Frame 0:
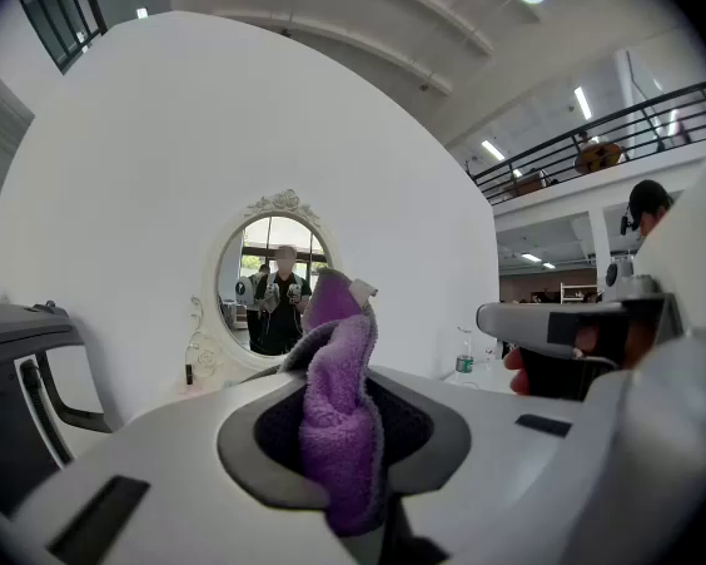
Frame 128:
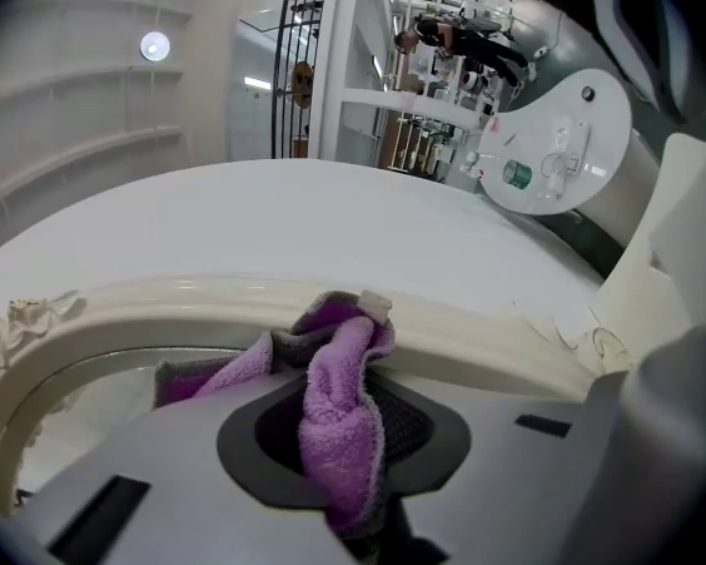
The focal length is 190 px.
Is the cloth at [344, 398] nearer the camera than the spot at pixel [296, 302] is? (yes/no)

yes

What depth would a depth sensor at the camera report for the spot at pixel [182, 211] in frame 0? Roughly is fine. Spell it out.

fifty centimetres

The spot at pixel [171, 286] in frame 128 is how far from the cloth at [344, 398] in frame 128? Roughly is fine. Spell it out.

thirteen centimetres

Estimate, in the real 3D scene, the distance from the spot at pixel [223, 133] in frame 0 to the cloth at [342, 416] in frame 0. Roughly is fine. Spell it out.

ninety-nine centimetres

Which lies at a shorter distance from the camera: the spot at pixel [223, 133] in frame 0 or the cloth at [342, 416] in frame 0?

the cloth at [342, 416] in frame 0

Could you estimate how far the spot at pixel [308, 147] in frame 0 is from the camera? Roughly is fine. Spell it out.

seventy-one centimetres

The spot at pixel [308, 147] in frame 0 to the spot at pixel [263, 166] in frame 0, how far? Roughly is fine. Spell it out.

twenty-three centimetres

